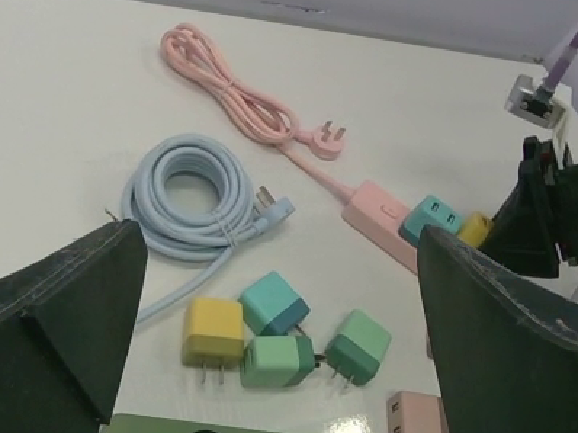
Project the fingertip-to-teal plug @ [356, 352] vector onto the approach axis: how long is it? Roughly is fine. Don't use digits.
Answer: Eighty-nine millimetres.
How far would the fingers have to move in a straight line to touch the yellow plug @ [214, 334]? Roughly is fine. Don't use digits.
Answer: Two hundred eighty-four millimetres.
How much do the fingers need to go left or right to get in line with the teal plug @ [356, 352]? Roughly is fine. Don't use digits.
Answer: Right by fifty millimetres.
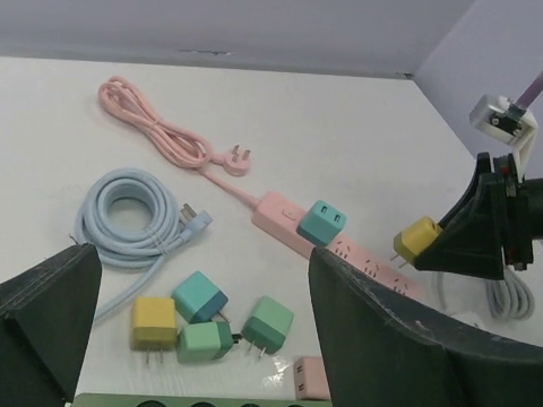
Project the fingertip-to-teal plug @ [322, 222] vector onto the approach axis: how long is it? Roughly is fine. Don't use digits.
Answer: Two hundred twenty-one millimetres.
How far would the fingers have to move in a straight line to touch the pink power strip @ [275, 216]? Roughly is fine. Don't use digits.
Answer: Three hundred ninety-seven millimetres.
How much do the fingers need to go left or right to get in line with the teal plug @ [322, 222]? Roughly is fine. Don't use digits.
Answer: Right by one hundred twenty-two millimetres.
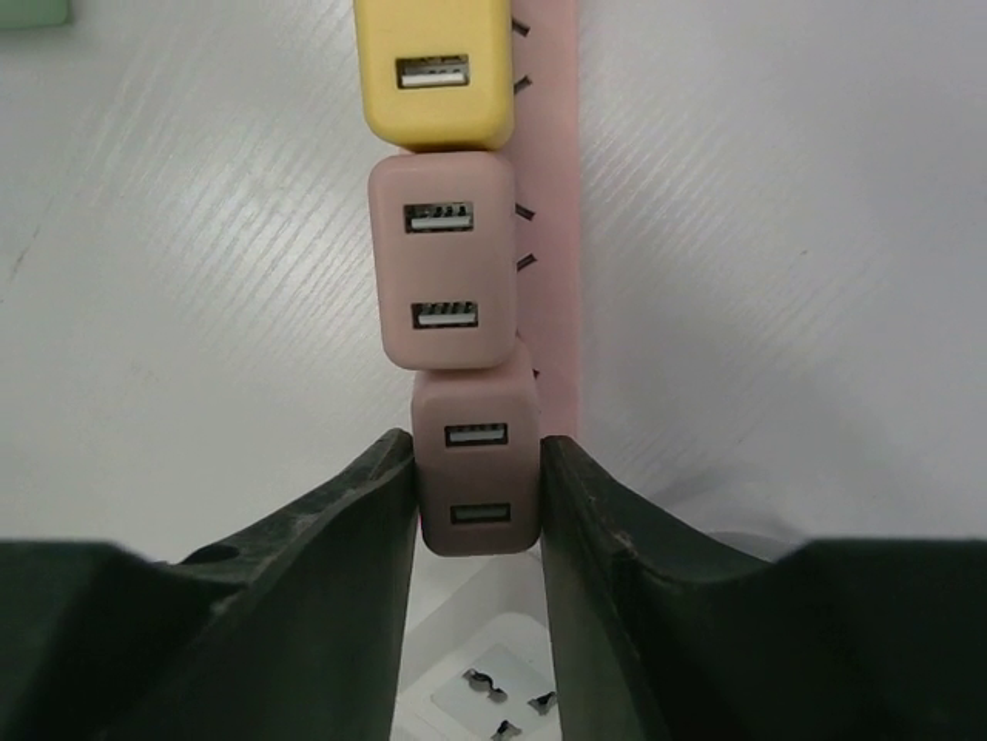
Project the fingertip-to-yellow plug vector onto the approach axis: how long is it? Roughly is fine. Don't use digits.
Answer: Twenty-two millimetres.
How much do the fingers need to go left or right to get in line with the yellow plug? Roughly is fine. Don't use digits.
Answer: Left by seven millimetres.
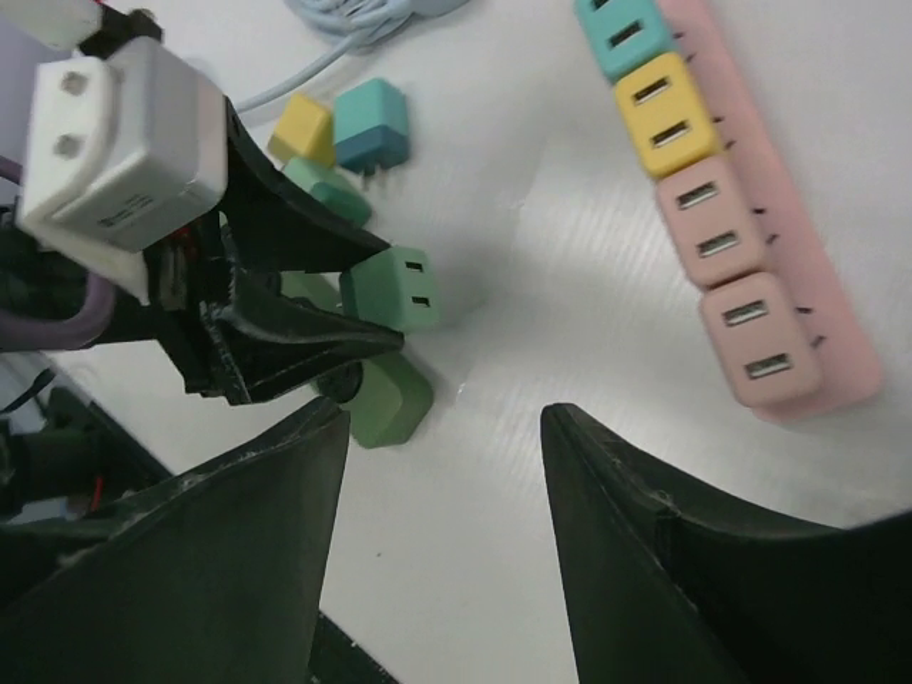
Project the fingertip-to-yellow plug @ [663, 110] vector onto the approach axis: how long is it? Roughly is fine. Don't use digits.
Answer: One hundred two millimetres.
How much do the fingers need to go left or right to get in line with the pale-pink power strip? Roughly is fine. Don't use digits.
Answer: Right by one hundred forty-six millimetres.
